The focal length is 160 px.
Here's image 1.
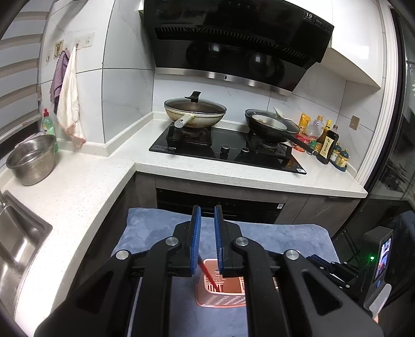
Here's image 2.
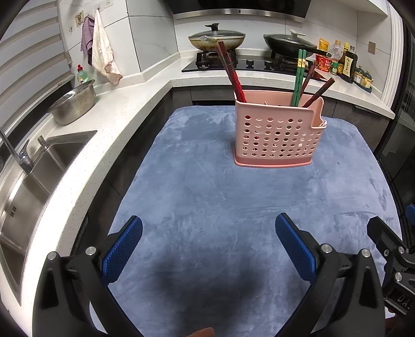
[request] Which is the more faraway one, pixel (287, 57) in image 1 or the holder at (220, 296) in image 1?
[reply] That's pixel (287, 57) in image 1.
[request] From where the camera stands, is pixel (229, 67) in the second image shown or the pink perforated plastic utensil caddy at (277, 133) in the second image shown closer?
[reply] Pixel (229, 67) in the second image shown is the nearer one.
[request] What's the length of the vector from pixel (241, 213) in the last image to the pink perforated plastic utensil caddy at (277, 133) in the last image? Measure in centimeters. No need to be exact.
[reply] Roughly 16 centimetres in a straight line.
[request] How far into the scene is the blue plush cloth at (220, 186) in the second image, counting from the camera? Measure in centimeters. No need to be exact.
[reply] Around 32 centimetres.
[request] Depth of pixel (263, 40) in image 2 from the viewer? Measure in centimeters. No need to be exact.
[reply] Somewhere near 84 centimetres.
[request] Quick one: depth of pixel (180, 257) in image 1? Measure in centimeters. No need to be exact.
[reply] The camera is 7 centimetres from pixel (180, 257) in image 1.
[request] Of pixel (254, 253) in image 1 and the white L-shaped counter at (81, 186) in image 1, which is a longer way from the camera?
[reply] That's the white L-shaped counter at (81, 186) in image 1.
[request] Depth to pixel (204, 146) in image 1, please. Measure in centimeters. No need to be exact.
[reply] About 79 centimetres.
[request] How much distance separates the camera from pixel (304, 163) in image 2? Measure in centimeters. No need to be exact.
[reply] Around 33 centimetres.
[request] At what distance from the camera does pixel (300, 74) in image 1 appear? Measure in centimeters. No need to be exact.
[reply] Roughly 74 centimetres.
